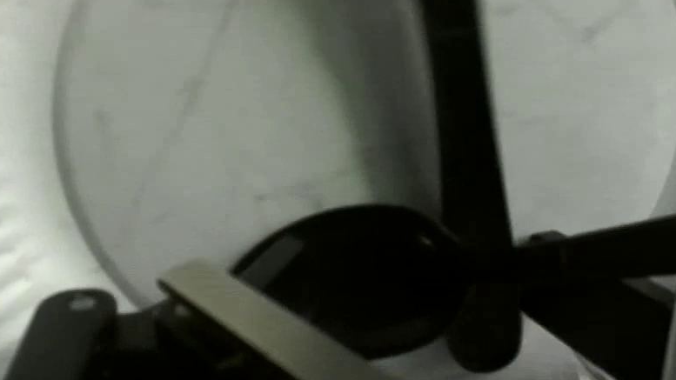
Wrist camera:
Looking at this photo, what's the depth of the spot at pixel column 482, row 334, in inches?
6.7 in

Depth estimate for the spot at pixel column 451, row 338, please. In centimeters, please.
17.2 cm

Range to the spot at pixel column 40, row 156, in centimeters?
14.3 cm

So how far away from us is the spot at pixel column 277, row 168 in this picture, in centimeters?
14.8 cm

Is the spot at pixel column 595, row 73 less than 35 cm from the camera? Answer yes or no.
yes

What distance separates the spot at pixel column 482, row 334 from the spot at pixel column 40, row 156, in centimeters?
11.8 cm

